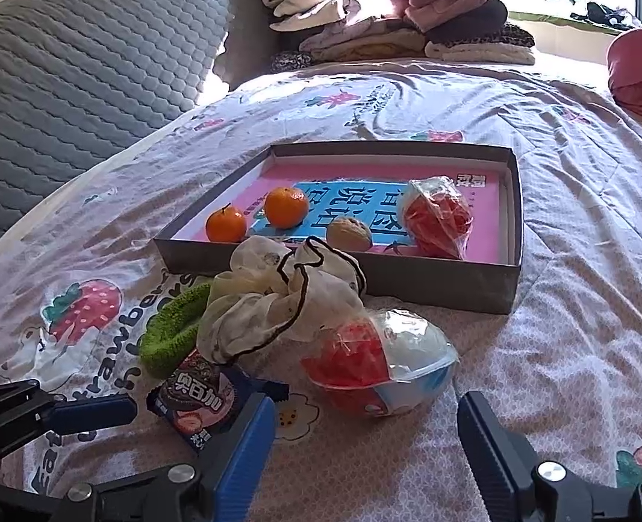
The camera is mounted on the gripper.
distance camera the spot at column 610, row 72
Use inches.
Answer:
23.8 in
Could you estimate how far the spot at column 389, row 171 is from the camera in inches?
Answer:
16.0 in
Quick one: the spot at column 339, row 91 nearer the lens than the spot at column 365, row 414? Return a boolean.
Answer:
false
